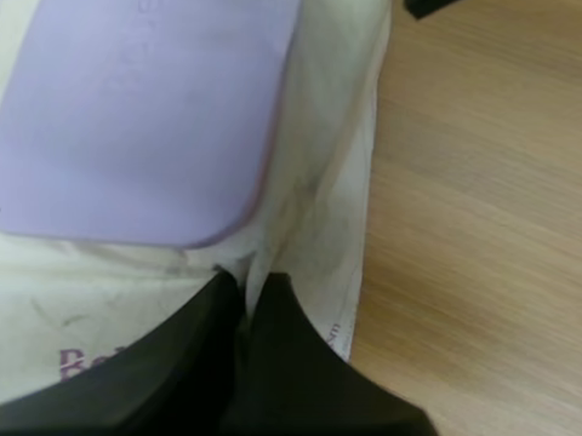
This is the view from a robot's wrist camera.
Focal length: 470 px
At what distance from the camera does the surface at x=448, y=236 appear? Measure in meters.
0.159
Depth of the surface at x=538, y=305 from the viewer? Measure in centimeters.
14.9
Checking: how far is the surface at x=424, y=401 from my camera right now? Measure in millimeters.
141
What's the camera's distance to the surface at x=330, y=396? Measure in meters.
0.064
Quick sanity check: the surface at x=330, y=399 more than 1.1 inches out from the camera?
Yes
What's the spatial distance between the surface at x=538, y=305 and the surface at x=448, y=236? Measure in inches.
1.4
